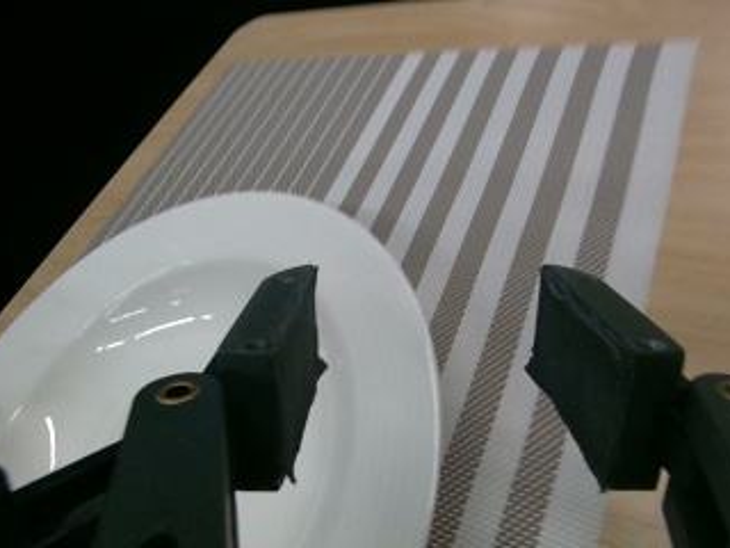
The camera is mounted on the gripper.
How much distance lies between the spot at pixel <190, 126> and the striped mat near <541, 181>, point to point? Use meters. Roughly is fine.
0.24 metres or so.
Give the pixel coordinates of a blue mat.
I can't spot any blue mat.
